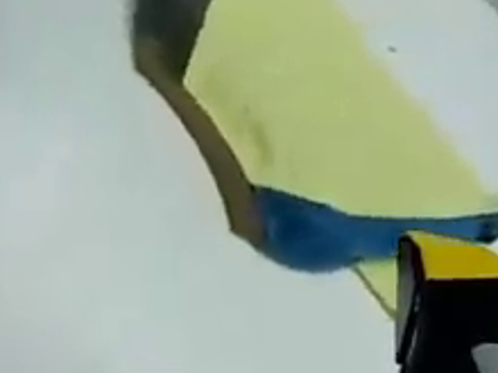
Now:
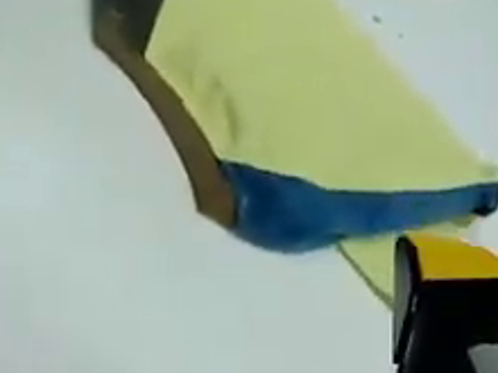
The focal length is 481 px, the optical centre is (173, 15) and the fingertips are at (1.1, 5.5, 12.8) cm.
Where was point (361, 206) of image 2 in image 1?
[377, 232]
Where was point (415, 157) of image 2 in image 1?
[426, 184]
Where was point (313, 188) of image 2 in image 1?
[336, 213]
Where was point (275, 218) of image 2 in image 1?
[300, 240]
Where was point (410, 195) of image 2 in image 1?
[422, 222]
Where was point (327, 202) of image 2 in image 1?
[347, 227]
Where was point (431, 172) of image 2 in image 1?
[441, 200]
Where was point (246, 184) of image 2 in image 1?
[275, 208]
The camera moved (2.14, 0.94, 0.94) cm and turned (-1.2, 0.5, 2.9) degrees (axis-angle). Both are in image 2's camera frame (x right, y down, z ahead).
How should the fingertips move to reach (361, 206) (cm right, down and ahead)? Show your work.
Same point in image 1: (377, 232)
Lens distortion: too large to triangulate
Estimated depth ≈ 26.0 cm
Right of the camera ≈ 11.4 cm
Down from the camera ≈ 11.7 cm
From the fingertips = (right, down, depth) - fingertips = (11.4, 11.7, 26.0) - (1.1, 5.5, 12.8) = (10.3, 6.2, 13.2) cm
Between the fingers? no
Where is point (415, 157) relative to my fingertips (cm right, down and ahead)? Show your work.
Same point in image 1: (426, 184)
Lens distortion: too large to triangulate
Estimated depth ≈ 30.3 cm
Right of the camera ≈ 17.4 cm
Down from the camera ≈ 10.2 cm
From the fingertips = (right, down, depth) - fingertips = (17.4, 10.2, 30.3) - (1.1, 5.5, 12.8) = (16.3, 4.7, 17.5) cm
Between the fingers? no
